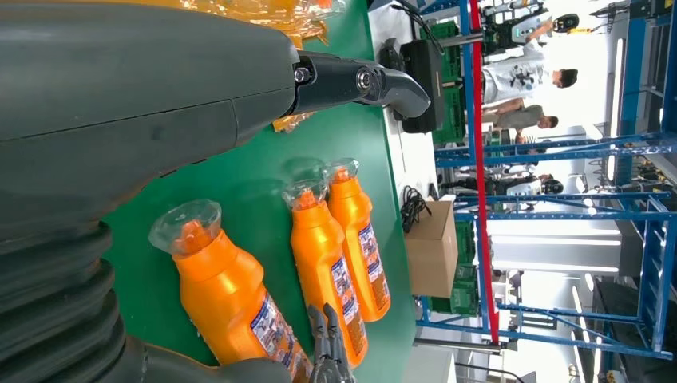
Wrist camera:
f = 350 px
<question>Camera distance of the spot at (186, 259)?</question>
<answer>30.0cm</answer>
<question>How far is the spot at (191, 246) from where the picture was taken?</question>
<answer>30.0cm</answer>
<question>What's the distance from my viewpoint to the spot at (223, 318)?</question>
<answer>31.6cm</answer>
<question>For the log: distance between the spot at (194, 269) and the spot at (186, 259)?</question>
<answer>1.1cm</answer>
